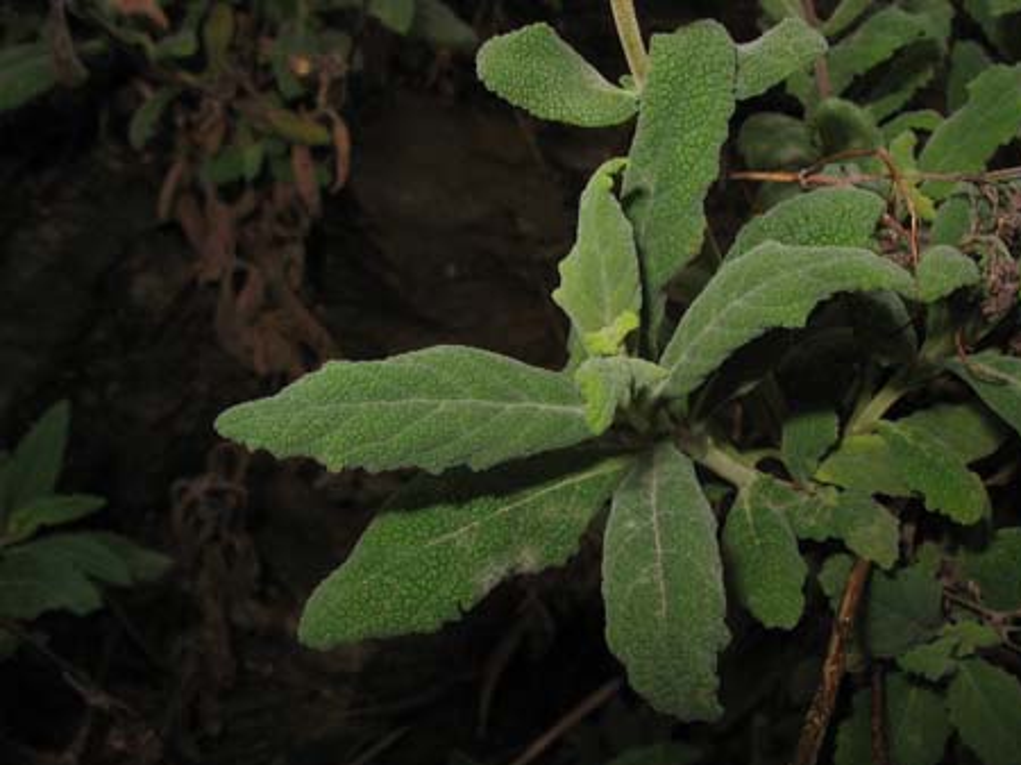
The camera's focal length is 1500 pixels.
(1) For my lab report, what is the width of the small green leaflet at (416, 414) in cm?
Solution: 1.8
(2) I need the length of the small green leaflet at (416, 414). In cm, please.
Solution: 6.2
